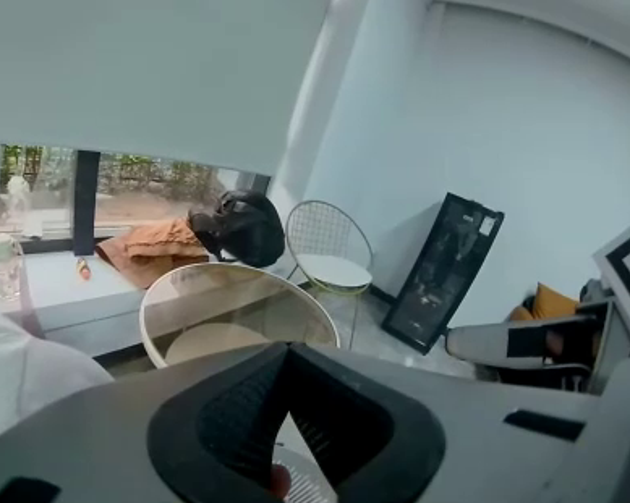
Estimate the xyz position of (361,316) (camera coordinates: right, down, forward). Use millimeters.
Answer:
(358, 491, 1837)

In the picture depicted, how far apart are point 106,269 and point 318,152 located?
41.63 inches

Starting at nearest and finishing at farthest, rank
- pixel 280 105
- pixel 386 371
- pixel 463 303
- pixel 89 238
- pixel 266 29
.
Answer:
pixel 386 371 < pixel 89 238 < pixel 266 29 < pixel 280 105 < pixel 463 303

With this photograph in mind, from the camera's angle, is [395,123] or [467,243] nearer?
[467,243]

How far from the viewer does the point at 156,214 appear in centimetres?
105.5

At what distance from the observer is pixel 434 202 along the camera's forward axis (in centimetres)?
180.7

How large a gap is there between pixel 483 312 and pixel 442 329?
18.63 inches

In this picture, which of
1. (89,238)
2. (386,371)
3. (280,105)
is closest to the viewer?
(386,371)

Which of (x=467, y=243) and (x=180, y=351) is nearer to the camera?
(x=180, y=351)

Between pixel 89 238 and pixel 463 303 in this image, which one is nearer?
pixel 89 238

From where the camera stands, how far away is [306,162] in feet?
3.92

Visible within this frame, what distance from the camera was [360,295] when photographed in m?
2.13

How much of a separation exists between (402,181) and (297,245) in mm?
1141

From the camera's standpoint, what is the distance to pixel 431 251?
156.4 cm

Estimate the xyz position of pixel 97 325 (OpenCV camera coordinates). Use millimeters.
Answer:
(-698, 264, 603)

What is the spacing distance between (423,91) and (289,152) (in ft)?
4.31

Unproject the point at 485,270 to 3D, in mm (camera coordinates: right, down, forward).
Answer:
(1291, 163, 1704)

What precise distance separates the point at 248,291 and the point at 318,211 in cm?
61.5

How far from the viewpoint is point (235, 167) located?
3.345 feet

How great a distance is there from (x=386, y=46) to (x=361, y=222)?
135.2 centimetres

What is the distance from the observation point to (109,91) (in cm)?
46.6

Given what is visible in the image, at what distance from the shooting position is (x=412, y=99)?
5.573 ft

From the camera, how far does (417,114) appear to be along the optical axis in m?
1.71
